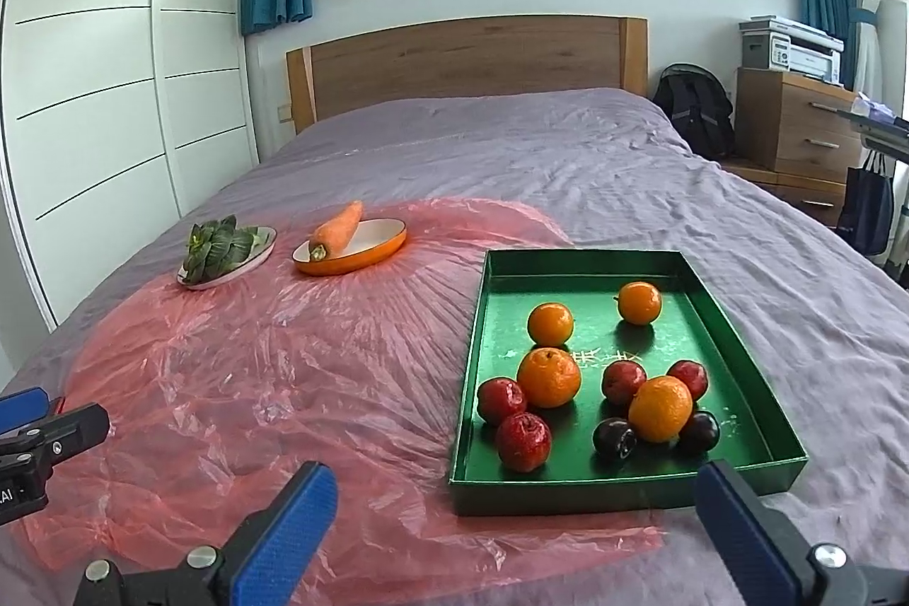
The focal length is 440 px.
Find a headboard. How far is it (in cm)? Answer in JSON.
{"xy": [465, 57], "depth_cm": 151.1}
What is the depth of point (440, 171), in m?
0.909
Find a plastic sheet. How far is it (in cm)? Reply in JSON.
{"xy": [260, 380], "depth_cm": 34.2}
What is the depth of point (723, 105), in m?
1.484
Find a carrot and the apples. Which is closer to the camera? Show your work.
Carrot: pixel (338, 230), depth ≈ 56.6 cm
Apples: pixel (523, 440), depth ≈ 25.5 cm
Depths: 25.5 < 56.6
Closer to the camera: apples
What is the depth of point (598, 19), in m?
1.410
